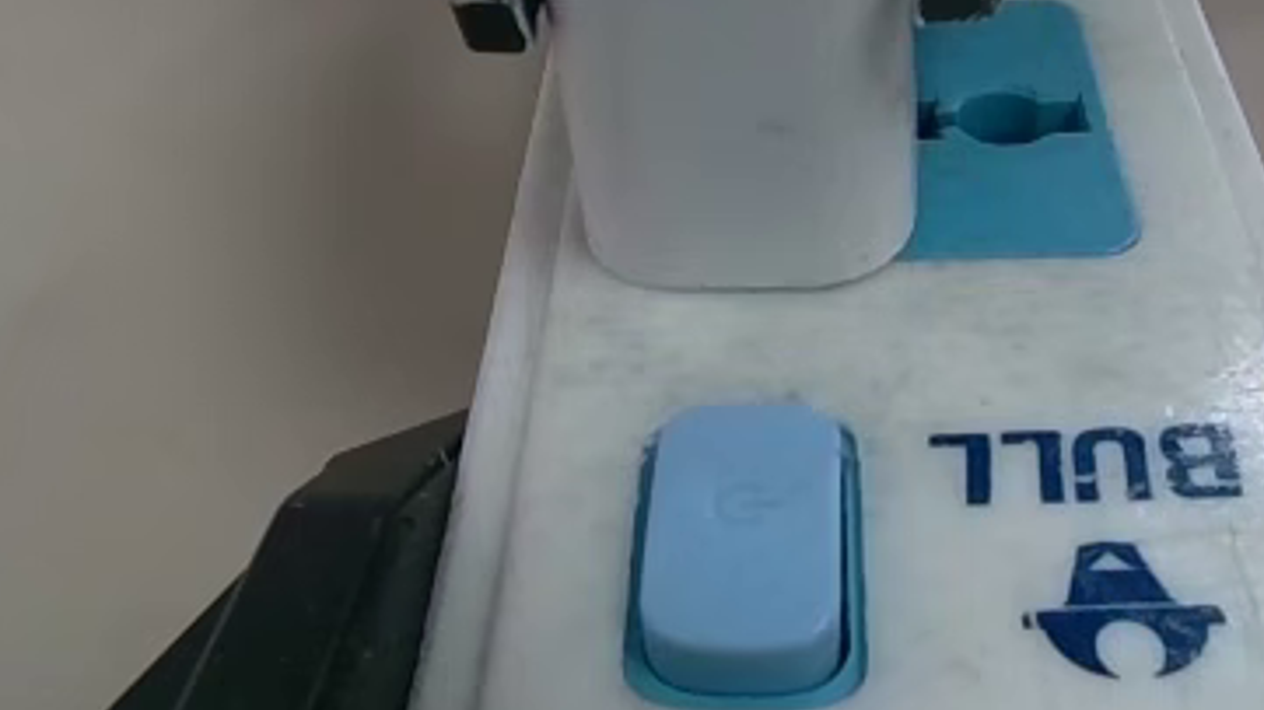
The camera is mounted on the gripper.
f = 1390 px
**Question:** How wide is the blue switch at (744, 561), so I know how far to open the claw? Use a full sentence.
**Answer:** In reality, the blue switch at (744, 561) is 0.5 inches wide.

